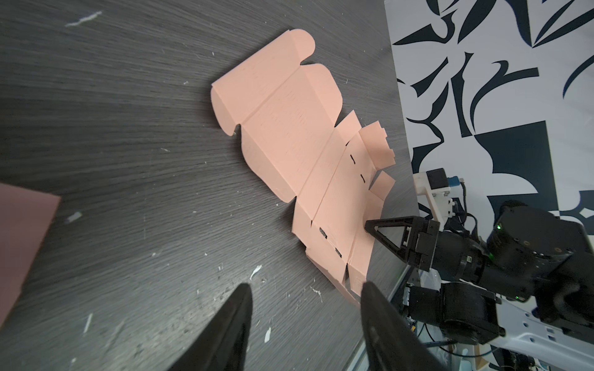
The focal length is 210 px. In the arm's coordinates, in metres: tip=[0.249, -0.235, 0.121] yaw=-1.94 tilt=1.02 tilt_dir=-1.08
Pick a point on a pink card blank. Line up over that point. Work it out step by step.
Pink card blank: at (316, 161)
Where the gripper would land: (202, 268)
Offset right in the image ≈ 0.139 m
Offset up in the image ≈ 0.115 m
Image right, in the arm's axes = (cos(yaw), sin(yaw)) = (cos(-1.94), sin(-1.94)) = (-0.361, -0.933)
Image up, in the arm's axes = (-sin(yaw), cos(yaw)) = (0.933, -0.361)
Move = offset right × image right + offset up × image up = 0.139 × (-0.361, -0.933) + 0.115 × (0.933, -0.361) = (0.057, -0.171) m
Goal = tip + move = (0.249, -0.235) + (0.057, -0.171) = (0.306, -0.406) m
Distance to move = √(0.057² + (-0.171)²) = 0.180 m
Lined up already (within 0.02 m)? 0.180 ≥ 0.02, so no
